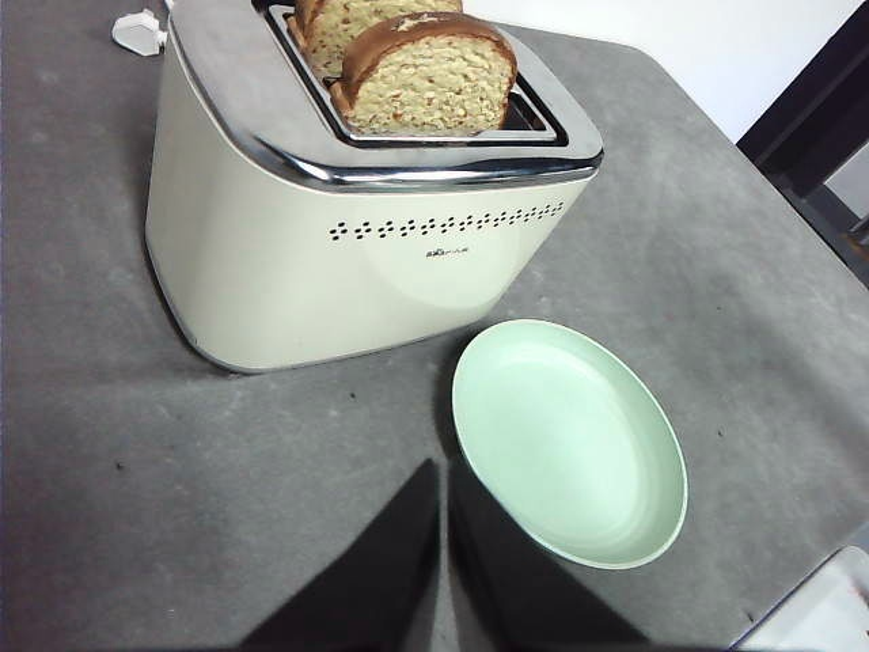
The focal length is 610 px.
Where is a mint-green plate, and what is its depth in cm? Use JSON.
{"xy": [565, 435], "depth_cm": 48.7}
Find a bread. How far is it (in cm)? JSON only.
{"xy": [421, 74], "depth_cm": 30.6}
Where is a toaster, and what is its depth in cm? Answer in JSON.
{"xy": [308, 241], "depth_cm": 30.0}
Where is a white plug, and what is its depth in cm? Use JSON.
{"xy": [137, 33], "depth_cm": 53.5}
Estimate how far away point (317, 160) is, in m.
0.27
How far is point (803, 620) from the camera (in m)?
0.48
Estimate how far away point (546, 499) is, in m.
0.44
